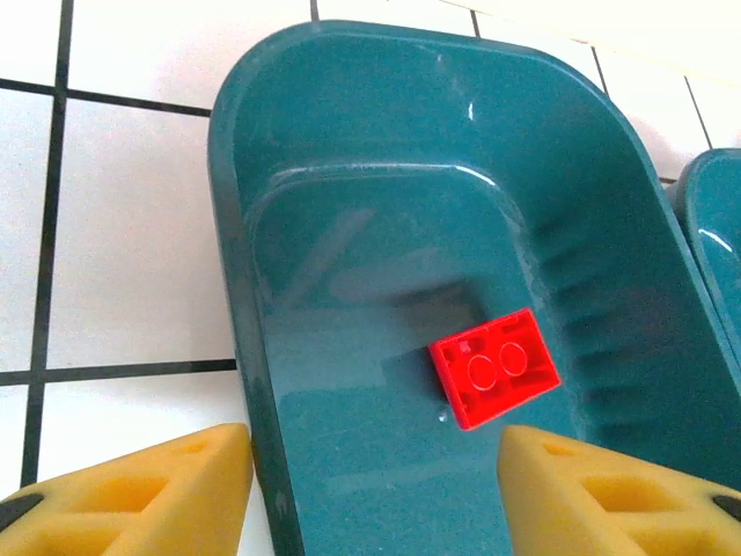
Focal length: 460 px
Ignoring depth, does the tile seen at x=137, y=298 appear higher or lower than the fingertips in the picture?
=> Higher.
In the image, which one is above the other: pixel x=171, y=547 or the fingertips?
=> The fingertips.
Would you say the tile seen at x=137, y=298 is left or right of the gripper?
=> Left.
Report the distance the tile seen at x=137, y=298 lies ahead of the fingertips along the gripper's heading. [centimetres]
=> 6.5cm.
